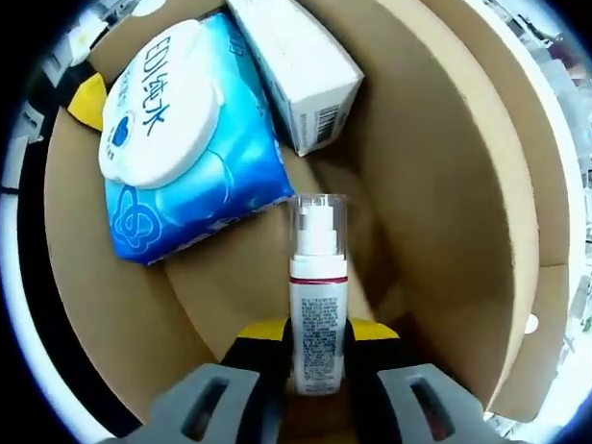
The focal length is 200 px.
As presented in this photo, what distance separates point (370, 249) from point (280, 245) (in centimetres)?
5.5

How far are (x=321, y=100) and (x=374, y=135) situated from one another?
0.029 meters

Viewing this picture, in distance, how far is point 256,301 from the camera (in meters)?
0.120

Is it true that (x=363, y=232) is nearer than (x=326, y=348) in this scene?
No

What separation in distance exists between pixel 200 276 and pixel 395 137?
13.2 centimetres

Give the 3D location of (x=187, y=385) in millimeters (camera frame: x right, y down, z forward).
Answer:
(-38, 55, 45)

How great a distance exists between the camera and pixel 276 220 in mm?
119

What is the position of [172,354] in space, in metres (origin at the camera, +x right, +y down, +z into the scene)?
(-0.078, 0.079, 0.088)

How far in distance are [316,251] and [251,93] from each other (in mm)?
78

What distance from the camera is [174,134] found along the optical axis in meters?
0.060

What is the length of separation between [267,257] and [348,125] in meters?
0.087

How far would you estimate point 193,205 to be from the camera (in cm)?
7.3

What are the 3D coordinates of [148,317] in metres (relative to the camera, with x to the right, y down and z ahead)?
(-0.089, 0.055, 0.087)

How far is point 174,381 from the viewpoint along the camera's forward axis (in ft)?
0.245

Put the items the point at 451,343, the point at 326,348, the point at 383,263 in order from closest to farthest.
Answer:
the point at 451,343 → the point at 326,348 → the point at 383,263

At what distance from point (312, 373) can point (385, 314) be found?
62 millimetres

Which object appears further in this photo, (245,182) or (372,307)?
(372,307)

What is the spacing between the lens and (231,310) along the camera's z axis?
0.121m

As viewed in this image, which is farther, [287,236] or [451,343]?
[287,236]

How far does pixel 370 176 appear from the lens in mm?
99

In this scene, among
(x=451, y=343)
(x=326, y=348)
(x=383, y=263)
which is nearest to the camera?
(x=451, y=343)

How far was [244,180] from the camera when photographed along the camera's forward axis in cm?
7.2

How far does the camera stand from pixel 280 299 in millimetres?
120
